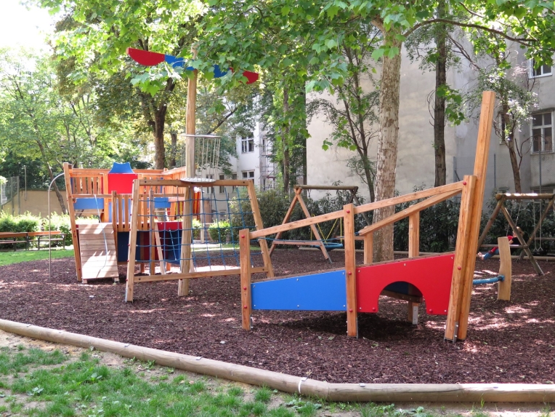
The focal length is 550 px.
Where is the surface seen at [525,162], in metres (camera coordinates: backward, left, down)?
(-21.69, -9.84, -1.82)

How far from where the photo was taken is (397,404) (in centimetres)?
376

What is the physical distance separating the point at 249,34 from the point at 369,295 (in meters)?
4.52

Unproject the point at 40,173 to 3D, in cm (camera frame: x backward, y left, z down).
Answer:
(-3696, 1602, -235)

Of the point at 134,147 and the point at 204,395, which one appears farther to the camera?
the point at 134,147

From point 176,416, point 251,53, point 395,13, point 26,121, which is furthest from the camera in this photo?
point 26,121

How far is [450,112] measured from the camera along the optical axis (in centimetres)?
1111

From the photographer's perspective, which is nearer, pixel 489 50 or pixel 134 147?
pixel 489 50

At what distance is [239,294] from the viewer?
8.75m

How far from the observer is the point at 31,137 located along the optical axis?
3380 centimetres

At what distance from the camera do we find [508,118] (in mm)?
16446

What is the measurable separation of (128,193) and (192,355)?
7.06m

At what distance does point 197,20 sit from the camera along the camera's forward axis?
766 inches

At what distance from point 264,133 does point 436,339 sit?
39.8 metres

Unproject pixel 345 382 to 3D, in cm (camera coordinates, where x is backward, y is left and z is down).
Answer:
(-408, -51, 130)

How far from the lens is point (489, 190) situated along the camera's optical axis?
21474 millimetres

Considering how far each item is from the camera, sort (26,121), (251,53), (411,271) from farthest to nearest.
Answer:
(26,121) → (251,53) → (411,271)

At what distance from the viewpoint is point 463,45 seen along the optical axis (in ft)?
64.7

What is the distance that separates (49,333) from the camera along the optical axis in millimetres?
5616

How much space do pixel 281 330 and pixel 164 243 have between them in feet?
15.5

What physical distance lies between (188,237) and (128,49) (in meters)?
2.87

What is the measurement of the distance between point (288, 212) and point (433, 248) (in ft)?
15.6
